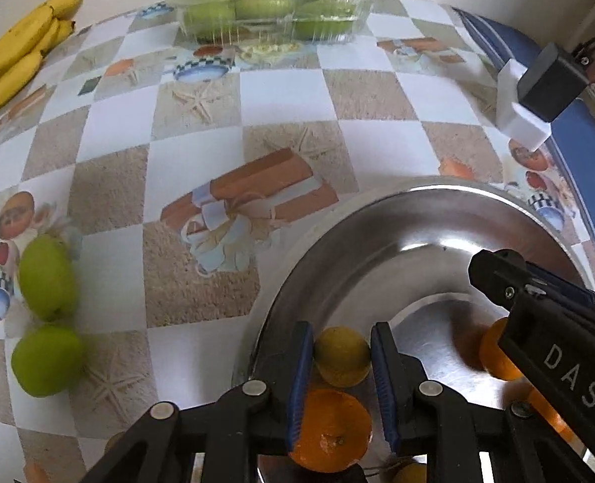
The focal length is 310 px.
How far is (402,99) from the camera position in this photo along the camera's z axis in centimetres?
22.1

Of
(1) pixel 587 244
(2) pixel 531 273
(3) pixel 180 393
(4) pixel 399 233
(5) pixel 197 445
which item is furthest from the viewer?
(1) pixel 587 244

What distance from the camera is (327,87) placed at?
218mm

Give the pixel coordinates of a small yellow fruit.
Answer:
(340, 355)

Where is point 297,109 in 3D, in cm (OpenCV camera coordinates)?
(-0.2, -9.4, 20.6)

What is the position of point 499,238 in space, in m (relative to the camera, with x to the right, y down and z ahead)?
(0.129, -0.003, 0.166)

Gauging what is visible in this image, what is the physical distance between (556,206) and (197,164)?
11.35 inches

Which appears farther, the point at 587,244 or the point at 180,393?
the point at 587,244

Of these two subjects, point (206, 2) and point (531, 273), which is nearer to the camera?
point (531, 273)

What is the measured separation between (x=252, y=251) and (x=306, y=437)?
100 millimetres

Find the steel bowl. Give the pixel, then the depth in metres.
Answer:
[332,247], 0.145 metres

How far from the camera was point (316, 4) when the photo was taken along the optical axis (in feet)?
0.651

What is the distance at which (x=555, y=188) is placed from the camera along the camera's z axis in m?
0.203

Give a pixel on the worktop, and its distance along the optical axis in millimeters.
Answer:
(283, 97), 210 millimeters

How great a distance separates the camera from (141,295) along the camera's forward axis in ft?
0.509

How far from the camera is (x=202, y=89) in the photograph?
21.0cm

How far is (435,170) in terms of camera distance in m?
0.196

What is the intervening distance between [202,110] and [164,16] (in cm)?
19.6

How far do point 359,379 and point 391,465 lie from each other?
6.7cm

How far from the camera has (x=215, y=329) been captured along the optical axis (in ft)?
0.498
